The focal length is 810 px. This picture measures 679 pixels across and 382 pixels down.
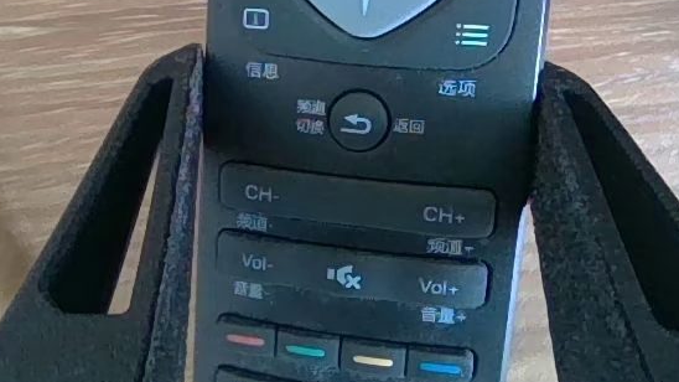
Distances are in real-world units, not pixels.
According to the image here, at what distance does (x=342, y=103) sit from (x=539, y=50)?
0.029 metres

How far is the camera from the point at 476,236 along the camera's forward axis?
119 mm

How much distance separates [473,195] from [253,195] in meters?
0.033

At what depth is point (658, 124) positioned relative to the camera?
0.618 feet

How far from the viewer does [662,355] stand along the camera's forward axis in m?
0.078

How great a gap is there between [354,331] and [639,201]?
0.156 ft

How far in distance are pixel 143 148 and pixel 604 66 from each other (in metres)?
0.121

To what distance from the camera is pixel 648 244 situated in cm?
9.6

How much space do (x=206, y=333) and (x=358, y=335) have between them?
0.025 metres

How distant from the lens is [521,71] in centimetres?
11.3

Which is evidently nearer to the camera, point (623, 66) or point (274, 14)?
point (274, 14)

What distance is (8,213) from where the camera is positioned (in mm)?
180

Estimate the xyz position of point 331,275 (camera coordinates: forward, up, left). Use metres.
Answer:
(0.125, -0.013, 0.001)

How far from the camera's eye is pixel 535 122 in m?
0.115

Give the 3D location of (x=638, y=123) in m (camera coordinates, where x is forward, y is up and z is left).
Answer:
(0.188, 0.016, -0.069)

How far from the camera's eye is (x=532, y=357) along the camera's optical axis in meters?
0.195

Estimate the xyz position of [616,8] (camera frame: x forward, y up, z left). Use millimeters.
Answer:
(185, 42, -63)

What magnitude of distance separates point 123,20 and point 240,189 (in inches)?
2.93

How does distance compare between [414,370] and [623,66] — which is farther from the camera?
[623,66]

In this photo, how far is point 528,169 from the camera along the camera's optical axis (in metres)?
0.116
